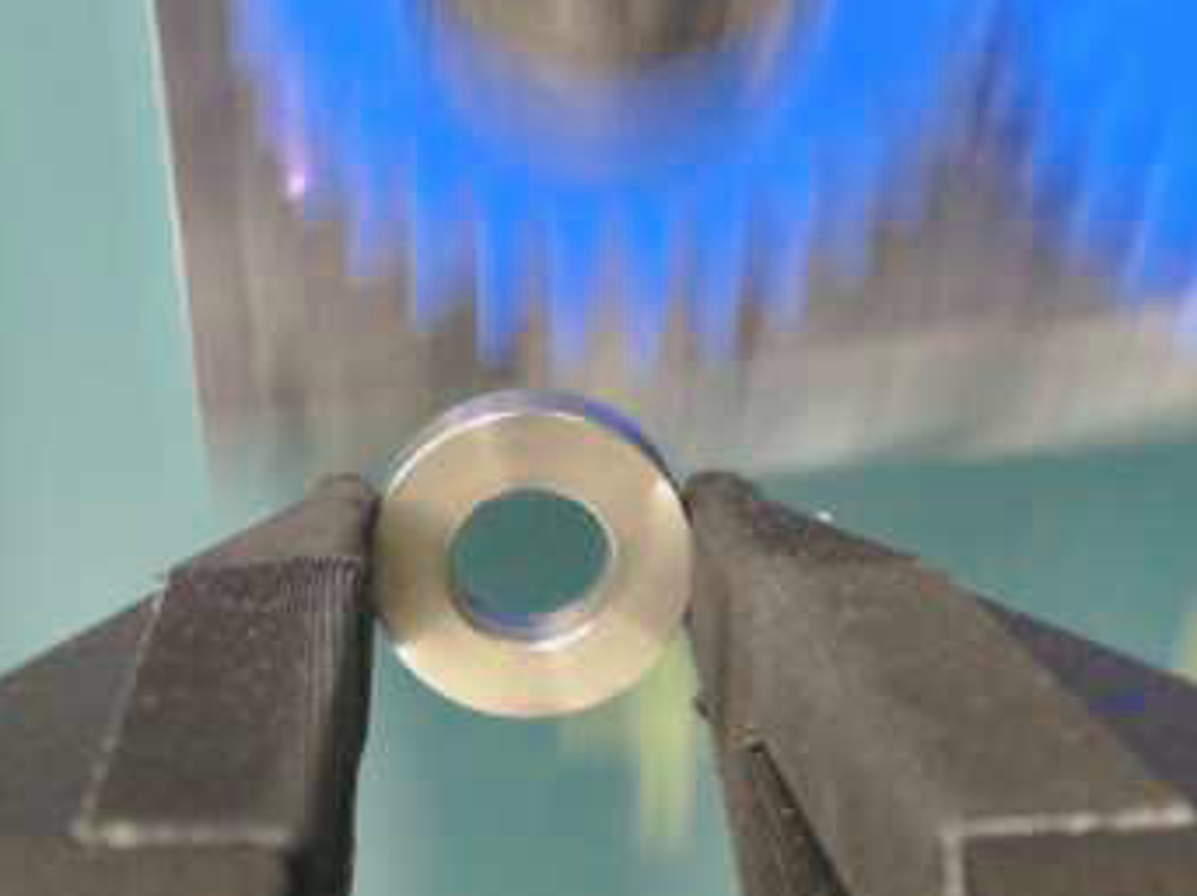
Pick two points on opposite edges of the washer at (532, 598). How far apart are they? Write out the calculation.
Physical size: about 2.3 cm
Endpoints: (532, 393), (532, 715)
Size in the image = 715 - 393 = 322 px
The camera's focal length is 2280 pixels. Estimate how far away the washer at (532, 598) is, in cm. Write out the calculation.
Depth = focal length * physical size / size in the image = 2280 * 2.3 / 322 = 16.3 cm
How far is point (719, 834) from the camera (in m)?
0.272
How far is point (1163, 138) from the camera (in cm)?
18.9
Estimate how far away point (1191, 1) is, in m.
0.187
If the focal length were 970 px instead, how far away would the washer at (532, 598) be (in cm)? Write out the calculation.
Depth = focal length * physical size / size in the image = 970 * 2.3 / 322 = 6.9 cm
